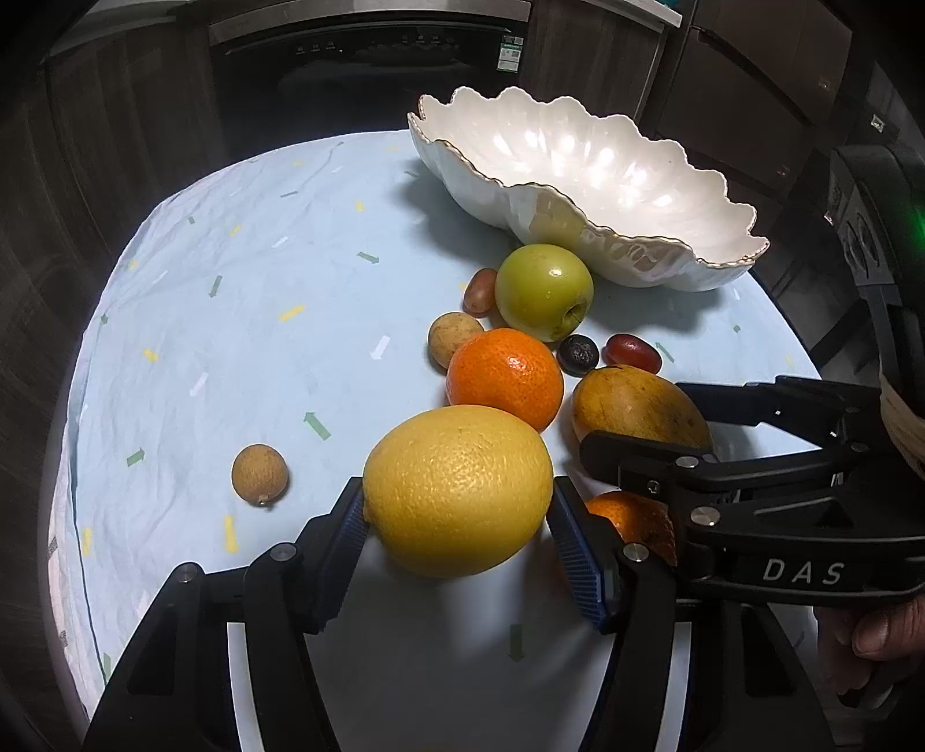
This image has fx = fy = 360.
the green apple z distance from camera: 15cm
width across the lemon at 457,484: 5cm
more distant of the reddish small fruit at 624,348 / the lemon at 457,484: the reddish small fruit
